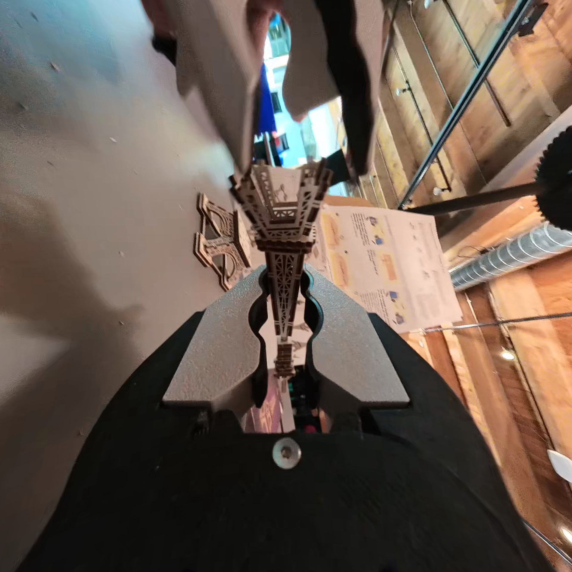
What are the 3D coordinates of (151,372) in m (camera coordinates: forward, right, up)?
(0.070, -0.039, -0.025)

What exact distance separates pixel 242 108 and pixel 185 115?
0.259 meters

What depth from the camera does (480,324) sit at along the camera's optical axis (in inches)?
121.84

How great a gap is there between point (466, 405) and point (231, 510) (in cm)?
643.8

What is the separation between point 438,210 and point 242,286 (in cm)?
103.3

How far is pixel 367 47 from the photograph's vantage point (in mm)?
97

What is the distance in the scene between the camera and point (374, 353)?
3.01 inches

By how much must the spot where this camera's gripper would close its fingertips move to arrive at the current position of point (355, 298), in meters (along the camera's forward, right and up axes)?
(0.319, 0.137, -0.040)

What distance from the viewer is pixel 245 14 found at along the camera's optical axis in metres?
0.068

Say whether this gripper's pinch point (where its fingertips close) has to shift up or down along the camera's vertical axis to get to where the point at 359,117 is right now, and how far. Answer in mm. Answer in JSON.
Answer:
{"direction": "up", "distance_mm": 59}

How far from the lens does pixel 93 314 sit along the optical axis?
105mm

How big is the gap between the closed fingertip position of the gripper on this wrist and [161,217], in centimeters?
10.2

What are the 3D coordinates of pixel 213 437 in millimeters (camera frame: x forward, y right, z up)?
(52, -16, -33)

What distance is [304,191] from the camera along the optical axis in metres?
0.091

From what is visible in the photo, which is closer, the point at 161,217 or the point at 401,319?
the point at 161,217

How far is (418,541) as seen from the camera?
39 mm

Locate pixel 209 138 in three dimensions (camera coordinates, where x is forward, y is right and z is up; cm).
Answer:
(35.1, -11.2, 21.5)

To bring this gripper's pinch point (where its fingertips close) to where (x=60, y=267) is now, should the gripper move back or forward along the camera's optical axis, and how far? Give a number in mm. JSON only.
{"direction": "back", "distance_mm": 58}

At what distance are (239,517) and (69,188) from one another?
0.137m

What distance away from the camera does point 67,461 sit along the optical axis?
0.274 feet

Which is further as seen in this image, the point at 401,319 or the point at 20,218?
the point at 401,319

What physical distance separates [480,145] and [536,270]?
5.894 ft

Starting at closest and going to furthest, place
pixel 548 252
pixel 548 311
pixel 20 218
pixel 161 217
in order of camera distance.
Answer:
pixel 20 218 < pixel 161 217 < pixel 548 252 < pixel 548 311

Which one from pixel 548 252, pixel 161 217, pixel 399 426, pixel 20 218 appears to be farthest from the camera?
pixel 548 252

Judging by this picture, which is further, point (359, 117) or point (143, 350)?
point (143, 350)

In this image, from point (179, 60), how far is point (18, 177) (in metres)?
0.078

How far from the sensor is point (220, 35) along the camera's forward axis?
6.7 cm
